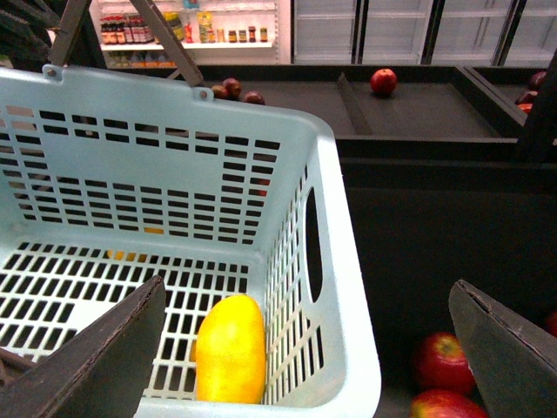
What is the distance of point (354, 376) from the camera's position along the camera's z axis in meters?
0.16

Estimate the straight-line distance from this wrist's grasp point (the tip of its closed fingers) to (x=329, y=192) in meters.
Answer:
0.17

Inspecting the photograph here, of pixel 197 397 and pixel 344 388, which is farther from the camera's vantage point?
pixel 197 397

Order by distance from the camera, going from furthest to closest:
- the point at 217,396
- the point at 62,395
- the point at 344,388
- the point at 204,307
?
the point at 204,307 > the point at 217,396 > the point at 344,388 > the point at 62,395

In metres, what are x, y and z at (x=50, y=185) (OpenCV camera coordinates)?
(-0.250, -0.031, 0.375)

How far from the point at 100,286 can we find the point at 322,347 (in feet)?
0.93

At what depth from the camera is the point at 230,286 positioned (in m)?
0.41

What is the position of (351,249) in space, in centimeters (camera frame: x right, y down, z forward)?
(4.7, 2.4, 22.7)

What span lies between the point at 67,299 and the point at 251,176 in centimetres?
23.6

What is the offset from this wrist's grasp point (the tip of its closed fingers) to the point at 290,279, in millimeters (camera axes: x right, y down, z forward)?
(2, 33, 192)

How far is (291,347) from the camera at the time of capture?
0.836ft

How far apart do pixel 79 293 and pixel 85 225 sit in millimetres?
85

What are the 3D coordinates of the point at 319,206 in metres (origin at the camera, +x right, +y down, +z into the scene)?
(0.031, -0.005, 0.264)

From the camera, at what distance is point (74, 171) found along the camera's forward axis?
36.3 centimetres

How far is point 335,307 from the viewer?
199mm

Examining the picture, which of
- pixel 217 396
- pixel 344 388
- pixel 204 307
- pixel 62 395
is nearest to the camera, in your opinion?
pixel 62 395

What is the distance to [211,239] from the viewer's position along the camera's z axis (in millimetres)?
426

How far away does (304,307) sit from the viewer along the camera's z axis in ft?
0.82

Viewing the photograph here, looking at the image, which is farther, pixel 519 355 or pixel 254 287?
pixel 254 287

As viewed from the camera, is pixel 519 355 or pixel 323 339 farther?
pixel 323 339

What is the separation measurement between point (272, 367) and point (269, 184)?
0.591 ft

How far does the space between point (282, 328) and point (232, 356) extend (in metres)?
0.05

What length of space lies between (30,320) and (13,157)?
0.552ft

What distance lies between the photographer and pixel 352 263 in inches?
8.58

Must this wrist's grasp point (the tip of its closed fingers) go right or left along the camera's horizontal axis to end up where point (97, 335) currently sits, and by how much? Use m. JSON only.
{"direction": "left", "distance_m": 0.047}

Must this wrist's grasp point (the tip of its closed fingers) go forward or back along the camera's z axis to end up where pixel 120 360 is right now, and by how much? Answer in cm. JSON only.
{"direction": "back", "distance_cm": 2.4}

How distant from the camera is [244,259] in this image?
0.43 meters
